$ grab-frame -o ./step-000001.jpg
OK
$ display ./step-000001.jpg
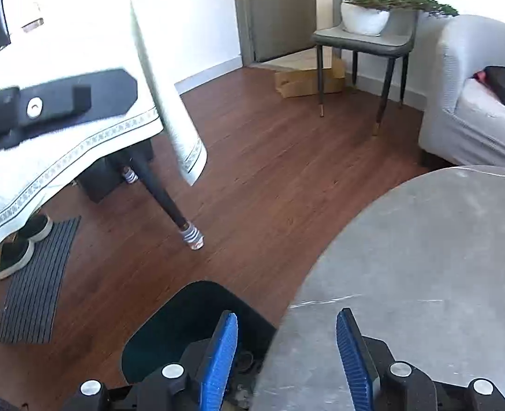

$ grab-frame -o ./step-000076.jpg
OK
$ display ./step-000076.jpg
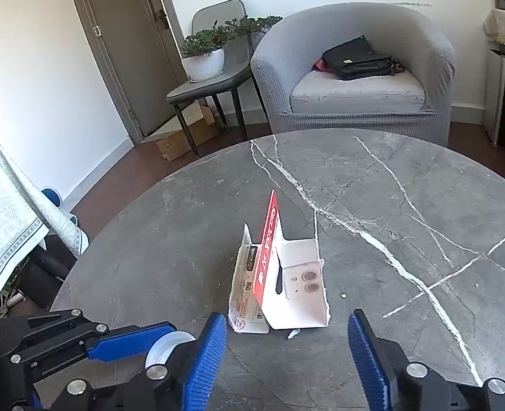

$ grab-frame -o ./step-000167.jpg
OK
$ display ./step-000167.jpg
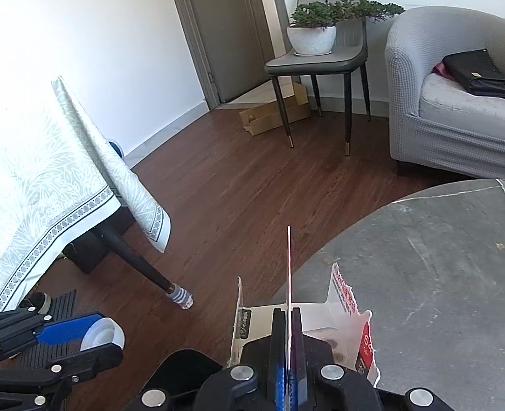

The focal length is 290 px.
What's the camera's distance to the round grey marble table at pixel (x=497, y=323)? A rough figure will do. approx. 113 mm
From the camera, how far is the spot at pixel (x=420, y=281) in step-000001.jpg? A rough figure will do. approx. 149 mm
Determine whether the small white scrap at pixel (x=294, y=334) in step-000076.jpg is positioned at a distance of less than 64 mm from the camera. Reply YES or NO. NO
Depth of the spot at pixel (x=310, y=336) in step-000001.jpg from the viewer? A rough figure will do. approx. 138 mm
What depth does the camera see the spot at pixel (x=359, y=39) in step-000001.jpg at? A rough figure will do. approx. 997 mm
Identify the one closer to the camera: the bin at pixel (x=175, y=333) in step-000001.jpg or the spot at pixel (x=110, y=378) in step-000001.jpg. the bin at pixel (x=175, y=333) in step-000001.jpg
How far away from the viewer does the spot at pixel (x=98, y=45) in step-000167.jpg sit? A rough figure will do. approx. 1418 mm
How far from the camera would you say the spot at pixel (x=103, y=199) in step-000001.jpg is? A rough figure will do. approx. 1139 mm
